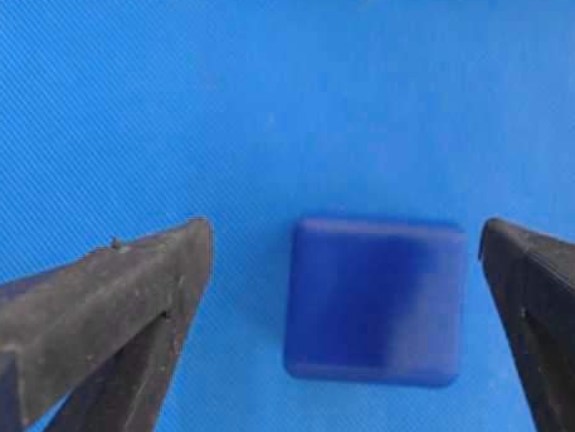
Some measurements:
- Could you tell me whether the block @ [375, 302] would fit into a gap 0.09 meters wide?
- yes
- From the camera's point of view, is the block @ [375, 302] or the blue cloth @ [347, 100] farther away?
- It would be the blue cloth.
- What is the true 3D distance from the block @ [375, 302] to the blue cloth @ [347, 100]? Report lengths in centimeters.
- About 6.6 centimeters, straight-line.
